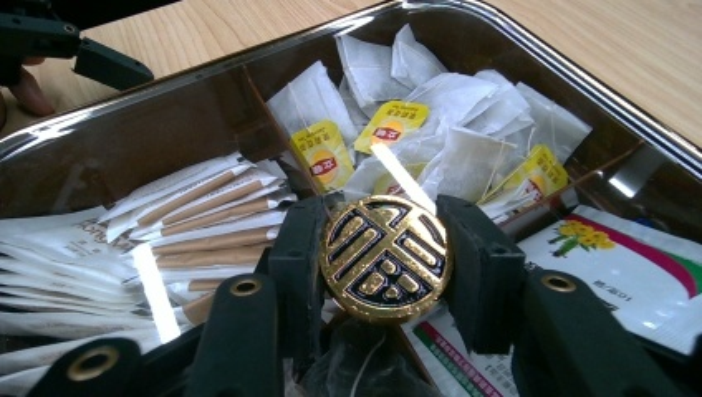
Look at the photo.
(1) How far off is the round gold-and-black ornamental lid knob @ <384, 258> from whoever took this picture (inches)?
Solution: 3.3
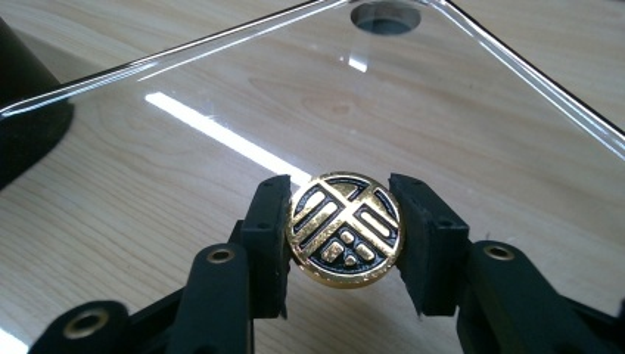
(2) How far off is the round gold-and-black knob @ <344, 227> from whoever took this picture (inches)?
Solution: 3.3
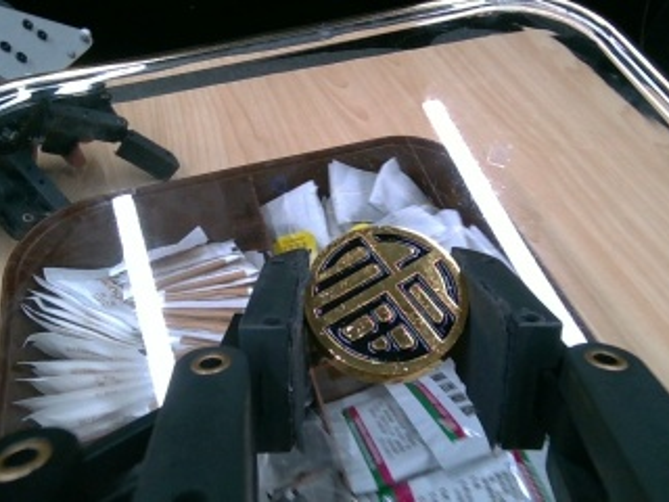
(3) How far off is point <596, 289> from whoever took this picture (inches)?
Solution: 11.6
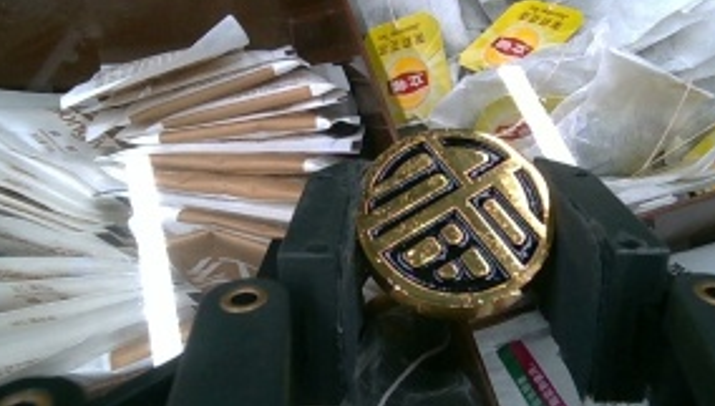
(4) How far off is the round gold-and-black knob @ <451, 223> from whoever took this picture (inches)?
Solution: 3.2
